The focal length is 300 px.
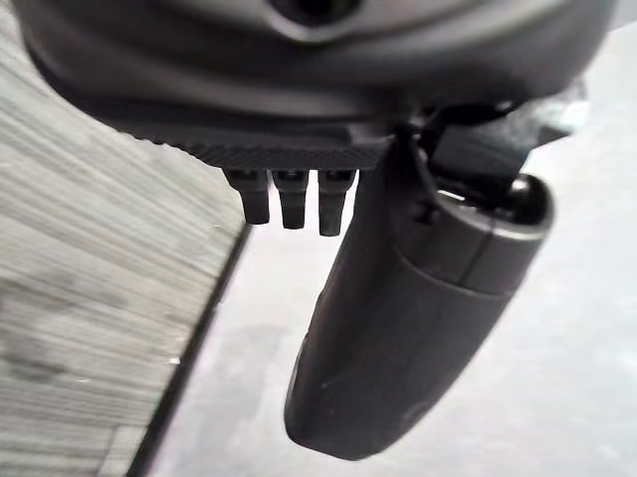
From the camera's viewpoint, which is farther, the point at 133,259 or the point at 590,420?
the point at 133,259

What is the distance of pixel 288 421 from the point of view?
9.3cm

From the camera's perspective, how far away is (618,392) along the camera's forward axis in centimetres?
26.8

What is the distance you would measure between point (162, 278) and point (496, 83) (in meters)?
0.705

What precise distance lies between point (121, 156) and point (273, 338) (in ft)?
1.540

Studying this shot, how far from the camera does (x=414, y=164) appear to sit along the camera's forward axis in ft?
0.169

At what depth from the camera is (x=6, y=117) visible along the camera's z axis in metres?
0.465

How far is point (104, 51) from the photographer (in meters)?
0.042

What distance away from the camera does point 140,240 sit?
61.6 cm

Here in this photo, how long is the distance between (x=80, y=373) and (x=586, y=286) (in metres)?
0.744

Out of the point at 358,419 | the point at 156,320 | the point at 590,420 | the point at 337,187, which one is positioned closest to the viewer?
the point at 358,419

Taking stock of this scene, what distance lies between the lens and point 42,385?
474 mm

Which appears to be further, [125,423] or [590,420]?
[125,423]

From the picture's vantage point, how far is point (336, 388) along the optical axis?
0.240 feet

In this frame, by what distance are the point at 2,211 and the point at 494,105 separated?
0.656m

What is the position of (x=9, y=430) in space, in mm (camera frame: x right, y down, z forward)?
(-463, 272, 435)

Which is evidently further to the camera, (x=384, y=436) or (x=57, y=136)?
(x=57, y=136)

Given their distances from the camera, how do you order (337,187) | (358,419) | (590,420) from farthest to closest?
(590,420) → (337,187) → (358,419)

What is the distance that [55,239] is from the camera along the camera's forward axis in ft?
1.656

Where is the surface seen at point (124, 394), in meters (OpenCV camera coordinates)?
(-0.367, 0.275, 0.567)

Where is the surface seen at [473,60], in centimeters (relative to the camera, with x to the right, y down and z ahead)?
(2.0, -2.5, 4.0)

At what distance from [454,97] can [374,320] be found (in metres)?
0.041

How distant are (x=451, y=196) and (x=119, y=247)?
67.2 cm
